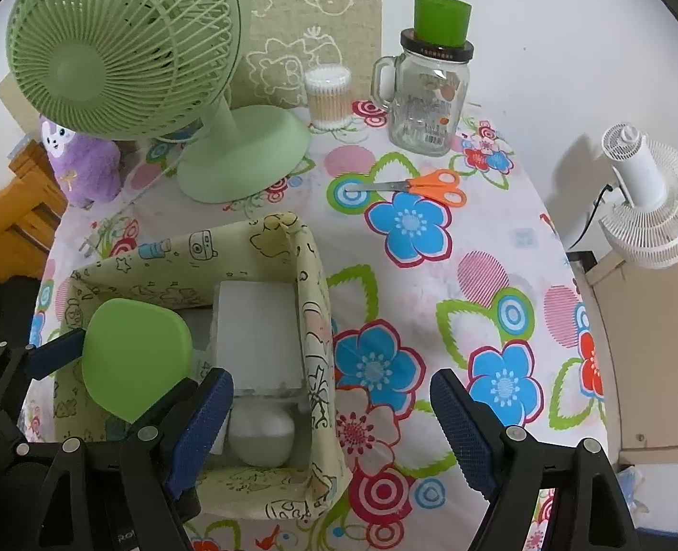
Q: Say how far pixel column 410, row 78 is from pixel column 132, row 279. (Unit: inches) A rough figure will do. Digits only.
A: 12
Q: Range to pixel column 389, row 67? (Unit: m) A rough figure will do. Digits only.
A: 0.26
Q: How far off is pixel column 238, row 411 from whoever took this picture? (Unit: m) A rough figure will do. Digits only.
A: 0.17
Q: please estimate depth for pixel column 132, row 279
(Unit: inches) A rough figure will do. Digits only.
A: 7
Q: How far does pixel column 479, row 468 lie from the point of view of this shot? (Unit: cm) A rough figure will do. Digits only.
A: 6
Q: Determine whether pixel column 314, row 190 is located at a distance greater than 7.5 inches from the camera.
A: Yes
